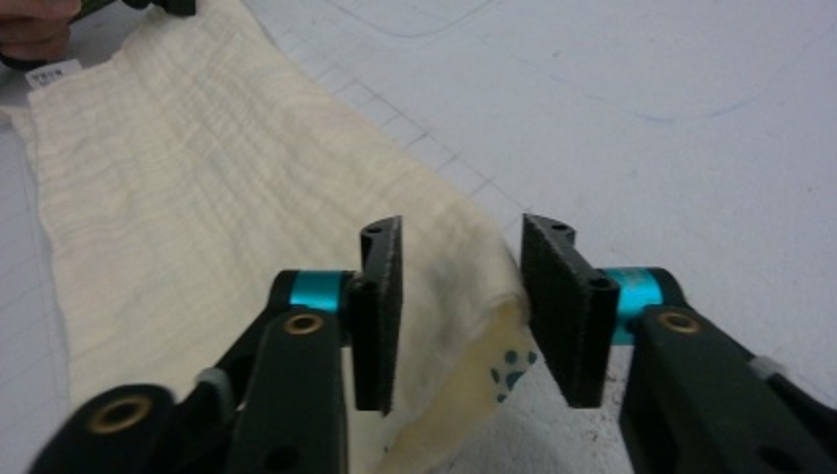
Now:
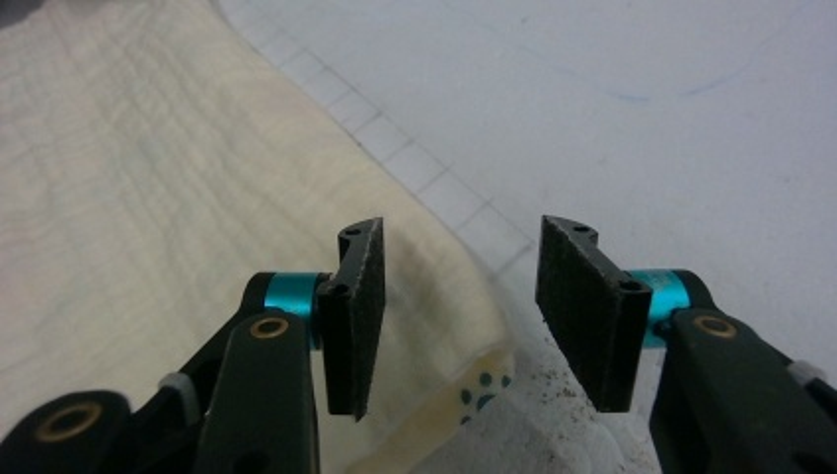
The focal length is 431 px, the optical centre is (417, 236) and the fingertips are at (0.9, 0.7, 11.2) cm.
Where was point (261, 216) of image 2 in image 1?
[322, 216]
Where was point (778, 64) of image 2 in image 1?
[794, 89]
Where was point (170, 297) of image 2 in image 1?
[236, 290]
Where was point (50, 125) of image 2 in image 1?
[130, 144]
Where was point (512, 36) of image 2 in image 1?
[545, 68]
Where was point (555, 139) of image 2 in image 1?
[588, 155]
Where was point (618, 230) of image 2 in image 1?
[651, 233]
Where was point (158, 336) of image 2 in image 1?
[226, 323]
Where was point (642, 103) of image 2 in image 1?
[668, 124]
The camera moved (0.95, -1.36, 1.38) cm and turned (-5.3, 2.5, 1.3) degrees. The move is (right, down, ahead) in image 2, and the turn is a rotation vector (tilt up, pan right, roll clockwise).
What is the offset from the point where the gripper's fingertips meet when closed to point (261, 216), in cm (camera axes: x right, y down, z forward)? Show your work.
Match in image 1: (322, 216)
Lens distortion: small
Without the rotation = (322, 216) rotated by (5.3, -2.5, -1.3) degrees = (300, 178)
Disparity in x = 300 - 261 = 39 px
Pixels from centre = 300 - 417 = -117 px
Depth = (focal length × move right - pixels from centre × move ahead) / disparity = (431 × 0.95 - (-117) × 1.38) / 39 = (409.45 - (-161.46)) / 39 = 570.91 / 39 = 14.6 cm
Right of the camera = (x - centre x) × depth / focal length = (261 - 417) × 14.6 / 431 = -5.3 cm
Down from the camera = (y - centre y) × depth / focal length = (216 - 236) × 14.6 / 431 = -0.7 cm
Offset = (right, down, depth) - fingertips = (-5.3, -0.7, 14.6) - (0.9, 0.7, 11.2) = (-6.2, -1.4, 3.4) cm
Would closing now pinch that exact spot? no
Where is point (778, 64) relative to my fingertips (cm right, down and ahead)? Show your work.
Match in image 1: (794, 89)
Lens distortion: small
Without the rotation = (794, 89) rotated by (5.3, -2.5, -1.3) degrees = (771, 41)
Disparity in y = 41 - 64 = -23 px
Pixels from centre = 41 - 236 = -195 px
Depth = (focal length × move down - pixels from centre × move ahead) / disparity = (431 × (-1.36) - (-195) × 1.38) / (-23) = (-586.16 - (-269.1)) / (-23) = -317.06 / (-23) = 13.8 cm
Right of the camera ≈ 11.7 cm
Down from the camera ≈ -5.6 cm
Offset = (right, down, depth) - fingertips = (11.7, -5.6, 13.8) - (0.9, 0.7, 11.2) = (10.8, -6.3, 2.6) cm
Would closing now pinch that exact spot? no
